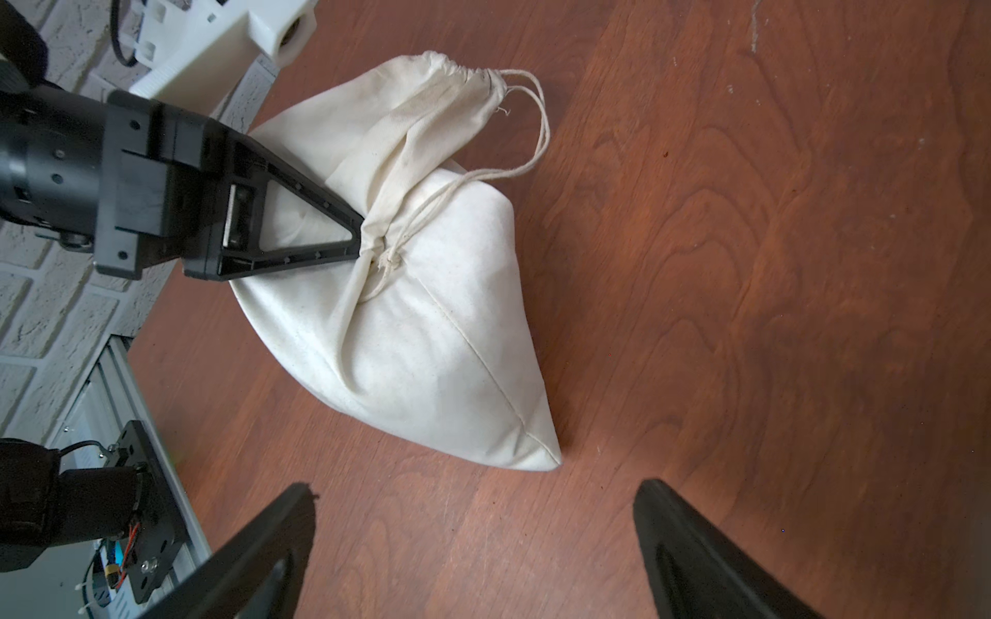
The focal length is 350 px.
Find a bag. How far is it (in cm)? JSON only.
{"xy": [404, 340], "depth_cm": 17.0}
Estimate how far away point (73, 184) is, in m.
0.139
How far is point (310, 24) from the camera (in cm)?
17.2
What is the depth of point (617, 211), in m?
0.229
